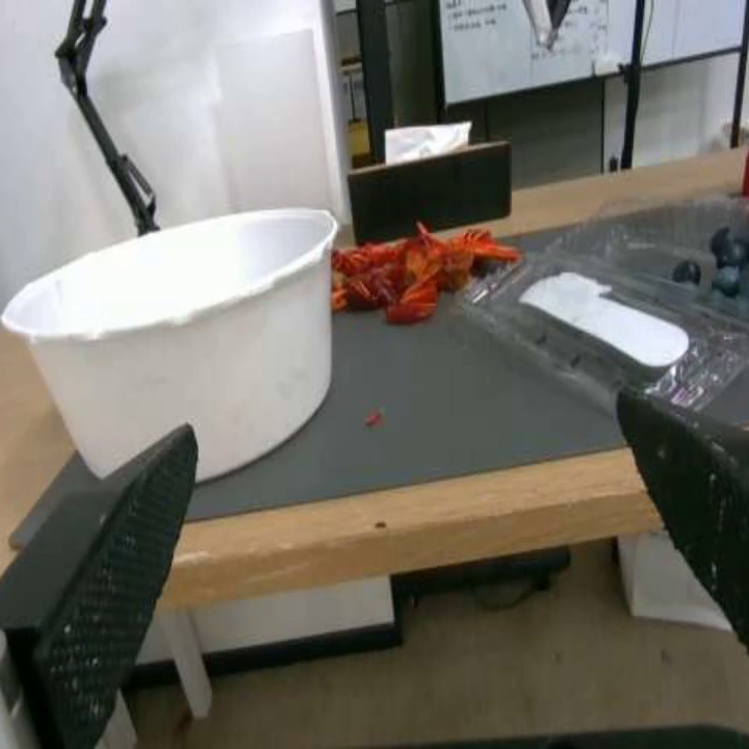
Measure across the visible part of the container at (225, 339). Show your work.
Actual span ≈ 17.6 cm
Edges: (53, 398), (329, 304)
Span in the image = √((329 - 53)² + (398 - 304)²) = 292 px
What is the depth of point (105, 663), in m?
0.080
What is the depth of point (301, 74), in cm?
76.8
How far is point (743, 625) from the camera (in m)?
0.081
